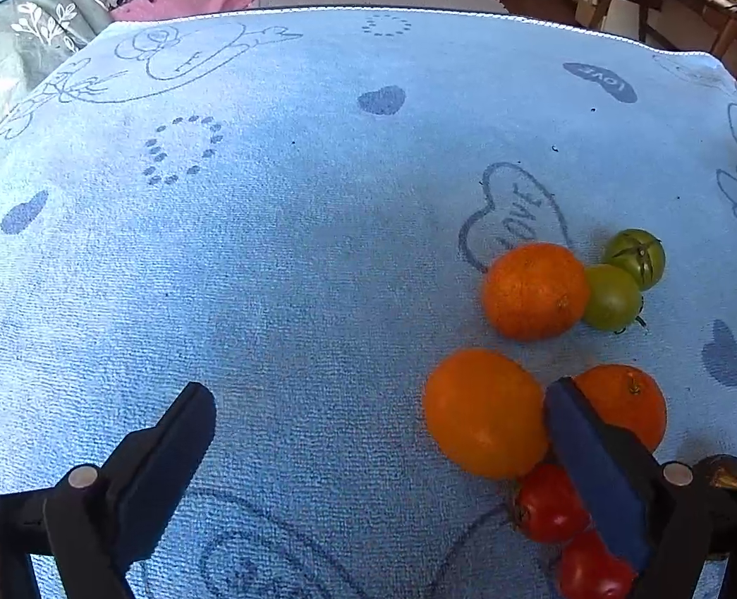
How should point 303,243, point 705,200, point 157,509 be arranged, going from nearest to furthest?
1. point 157,509
2. point 303,243
3. point 705,200

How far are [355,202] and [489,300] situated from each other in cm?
8.5

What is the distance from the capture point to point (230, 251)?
18.1 centimetres

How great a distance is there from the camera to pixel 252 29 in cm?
33.5

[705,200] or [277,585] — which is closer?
[277,585]

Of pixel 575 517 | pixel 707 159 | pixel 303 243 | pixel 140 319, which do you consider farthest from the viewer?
pixel 707 159

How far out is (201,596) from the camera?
10.3 centimetres

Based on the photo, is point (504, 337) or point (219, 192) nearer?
point (504, 337)

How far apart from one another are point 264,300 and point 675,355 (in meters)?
0.18

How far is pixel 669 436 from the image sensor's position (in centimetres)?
13.6

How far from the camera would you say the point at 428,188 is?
0.693 ft

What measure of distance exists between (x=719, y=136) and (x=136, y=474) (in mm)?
437

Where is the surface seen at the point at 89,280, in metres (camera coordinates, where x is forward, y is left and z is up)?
(0.166, 0.125, 0.006)

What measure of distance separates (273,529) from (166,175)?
0.18 metres

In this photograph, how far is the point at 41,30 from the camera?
1.800 feet

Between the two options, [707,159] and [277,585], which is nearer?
[277,585]

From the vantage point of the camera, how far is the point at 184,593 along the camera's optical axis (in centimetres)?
10.3

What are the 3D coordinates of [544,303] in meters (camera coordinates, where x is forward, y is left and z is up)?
(0.137, -0.059, -0.002)

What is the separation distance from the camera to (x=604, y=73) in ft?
1.05

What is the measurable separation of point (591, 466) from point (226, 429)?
111mm

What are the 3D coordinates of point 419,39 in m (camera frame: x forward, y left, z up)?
(0.334, -0.044, 0.229)

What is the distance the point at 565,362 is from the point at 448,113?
6.92 inches

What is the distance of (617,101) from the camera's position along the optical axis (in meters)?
0.28
